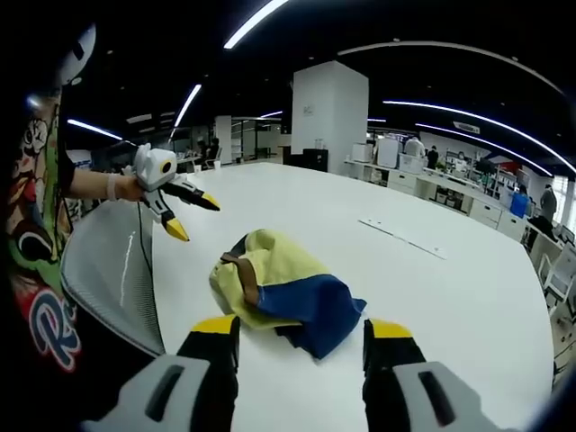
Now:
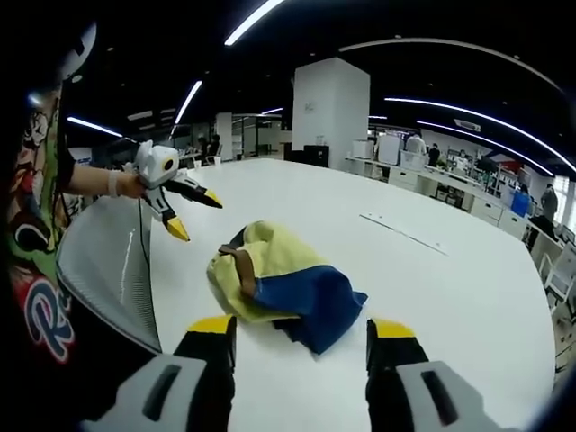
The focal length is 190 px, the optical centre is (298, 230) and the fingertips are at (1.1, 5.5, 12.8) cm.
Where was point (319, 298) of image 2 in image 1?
[320, 306]
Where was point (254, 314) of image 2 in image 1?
[257, 321]
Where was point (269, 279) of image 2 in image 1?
[271, 287]
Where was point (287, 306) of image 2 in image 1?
[289, 313]
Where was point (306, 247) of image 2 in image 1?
[307, 255]
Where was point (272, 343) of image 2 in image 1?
[274, 349]
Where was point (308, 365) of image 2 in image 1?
[309, 370]
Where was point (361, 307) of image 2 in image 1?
[360, 314]
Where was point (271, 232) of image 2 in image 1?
[272, 240]
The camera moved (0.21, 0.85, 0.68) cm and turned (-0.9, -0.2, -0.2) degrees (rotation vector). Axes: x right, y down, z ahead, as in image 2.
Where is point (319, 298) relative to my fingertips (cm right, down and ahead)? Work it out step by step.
Match in image 1: (320, 306)
Lens distortion: small
Corrected for the turn = (320, 306) rotated by (0.9, 0.2, 0.2) degrees = (320, 303)
Parallax in y = 303 - 298 = 5 px, too small to triangulate
Estimated depth ≈ 20.3 cm
Right of the camera ≈ 2.3 cm
Down from the camera ≈ 7.6 cm
From the fingertips = (right, down, depth) - fingertips = (2.3, 7.6, 20.3) - (1.1, 5.5, 12.8) = (1.2, 2.1, 7.5) cm
Between the fingers? no
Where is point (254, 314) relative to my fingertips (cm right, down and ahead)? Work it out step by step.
Match in image 1: (257, 321)
Lens distortion: small
Corrected for the turn = (257, 321) rotated by (0.9, 0.2, 0.2) degrees = (258, 317)
Parallax in x = 258 - 254 = 4 px, too small to triangulate
Estimated depth ≈ 21.7 cm
Right of the camera ≈ -5.6 cm
Down from the camera ≈ 10.5 cm
From the fingertips = (right, down, depth) - fingertips = (-5.6, 10.5, 21.7) - (1.1, 5.5, 12.8) = (-6.7, 5.0, 8.9) cm
Between the fingers? no
